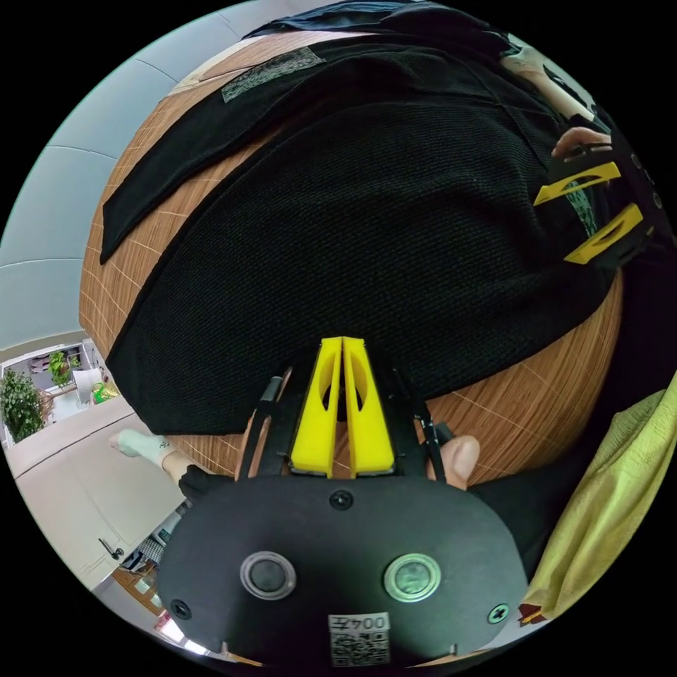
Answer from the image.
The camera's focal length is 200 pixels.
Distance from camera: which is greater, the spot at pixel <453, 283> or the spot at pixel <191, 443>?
spot at pixel <191, 443>
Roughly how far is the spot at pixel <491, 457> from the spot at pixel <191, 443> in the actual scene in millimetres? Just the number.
688
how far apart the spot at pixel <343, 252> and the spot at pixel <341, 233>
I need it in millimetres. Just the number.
27
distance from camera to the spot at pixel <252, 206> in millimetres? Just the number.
250
